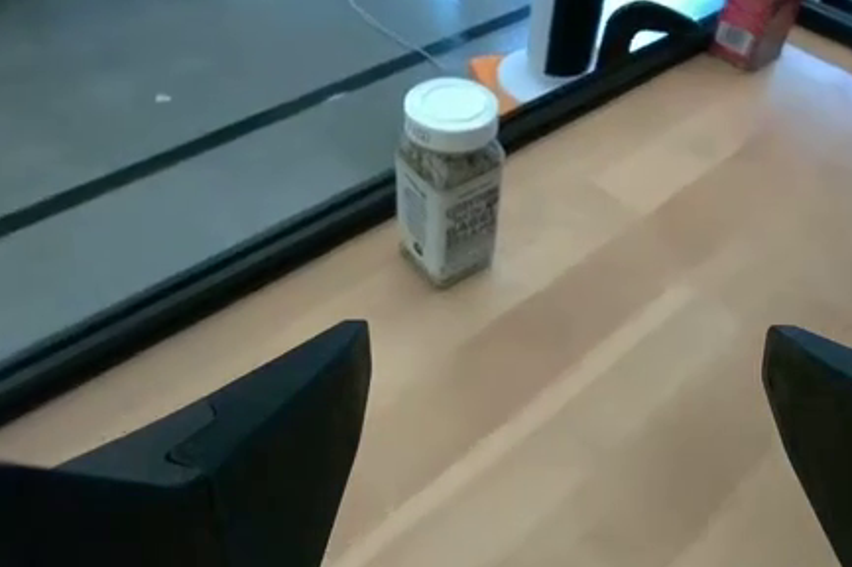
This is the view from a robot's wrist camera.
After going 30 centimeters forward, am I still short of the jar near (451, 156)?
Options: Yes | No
No
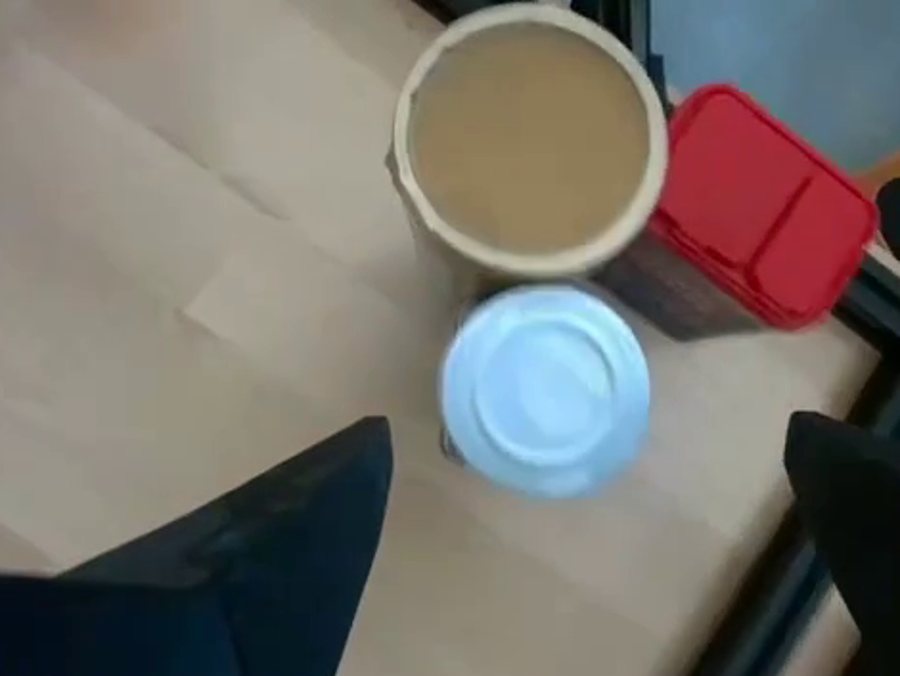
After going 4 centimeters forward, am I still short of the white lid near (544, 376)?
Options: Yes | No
No
